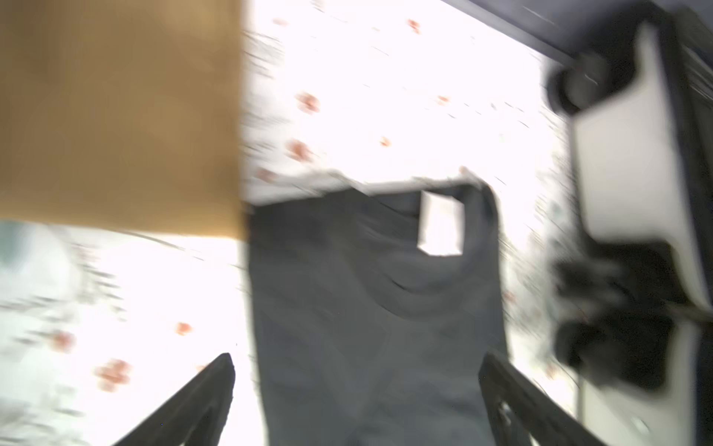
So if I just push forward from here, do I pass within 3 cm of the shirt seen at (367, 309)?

No.

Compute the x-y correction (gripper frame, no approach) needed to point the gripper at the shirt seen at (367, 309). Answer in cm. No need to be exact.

Move the gripper 1 cm to the right and 5 cm down.

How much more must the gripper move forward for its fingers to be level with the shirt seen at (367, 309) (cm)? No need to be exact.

8 cm ahead.

